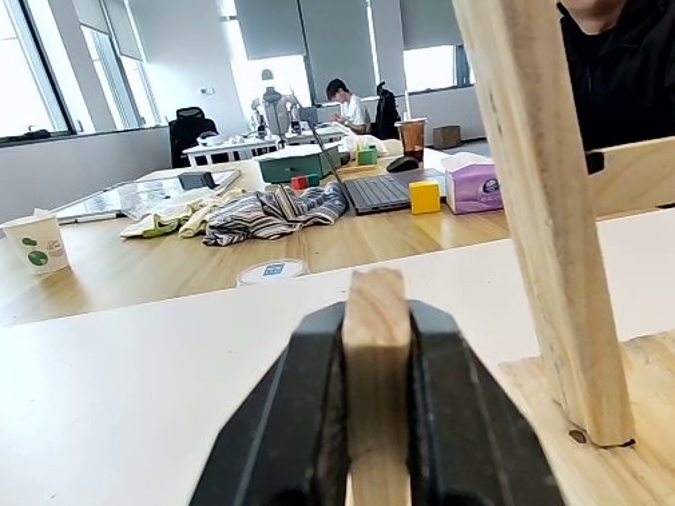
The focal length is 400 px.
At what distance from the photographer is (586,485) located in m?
0.123

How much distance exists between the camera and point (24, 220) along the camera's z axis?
582mm

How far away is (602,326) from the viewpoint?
0.129 meters

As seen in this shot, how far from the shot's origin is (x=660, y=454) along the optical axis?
4.96 inches

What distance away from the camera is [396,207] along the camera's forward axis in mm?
593

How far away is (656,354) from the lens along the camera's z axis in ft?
0.552

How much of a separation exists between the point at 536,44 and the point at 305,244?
40.5 centimetres

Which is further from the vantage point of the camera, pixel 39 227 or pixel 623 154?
pixel 39 227

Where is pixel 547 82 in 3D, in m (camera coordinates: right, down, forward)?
(0.058, -0.047, 0.111)

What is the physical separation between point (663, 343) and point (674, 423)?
5.2 centimetres

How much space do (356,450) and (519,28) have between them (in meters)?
0.113

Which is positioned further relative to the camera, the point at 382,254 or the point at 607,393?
the point at 382,254

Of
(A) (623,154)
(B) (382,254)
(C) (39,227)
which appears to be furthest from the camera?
(C) (39,227)

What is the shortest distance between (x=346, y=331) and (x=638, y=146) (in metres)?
0.109

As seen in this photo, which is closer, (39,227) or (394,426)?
(394,426)

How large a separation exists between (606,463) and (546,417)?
26mm

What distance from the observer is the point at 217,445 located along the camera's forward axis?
62mm

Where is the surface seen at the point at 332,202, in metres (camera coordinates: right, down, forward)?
(-0.007, -0.079, 0.643)

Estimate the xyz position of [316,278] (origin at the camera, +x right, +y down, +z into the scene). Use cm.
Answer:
(-2.0, 2.5, 39.1)

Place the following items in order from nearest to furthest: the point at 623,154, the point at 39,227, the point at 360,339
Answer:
the point at 360,339 → the point at 623,154 → the point at 39,227

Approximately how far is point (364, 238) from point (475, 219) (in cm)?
14.1

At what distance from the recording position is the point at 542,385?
166mm

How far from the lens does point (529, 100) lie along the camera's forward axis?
11.3cm
